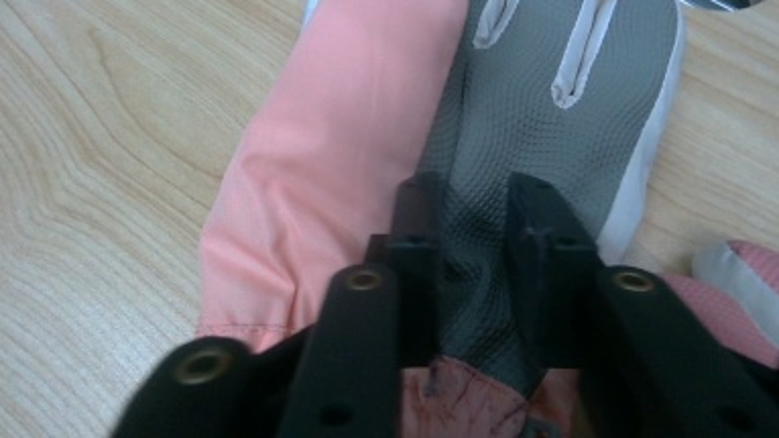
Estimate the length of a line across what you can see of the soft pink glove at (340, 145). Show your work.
Physical size ~ 3.9 cm
Edges: (260, 109), (407, 176)
Size in the image = sqrt((407 - 260)**2 + (176 - 109)**2) = 162 px
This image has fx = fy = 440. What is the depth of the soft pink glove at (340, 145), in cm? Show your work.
Depth = focal length * physical size / size in the image = 440 * 3.9 / 162 = 10.6 cm
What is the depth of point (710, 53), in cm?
14.8
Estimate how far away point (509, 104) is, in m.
0.12
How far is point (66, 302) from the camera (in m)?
0.12
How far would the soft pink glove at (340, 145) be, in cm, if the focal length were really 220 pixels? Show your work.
Depth = focal length * physical size / size in the image = 220 * 3.9 / 162 = 5.3 cm
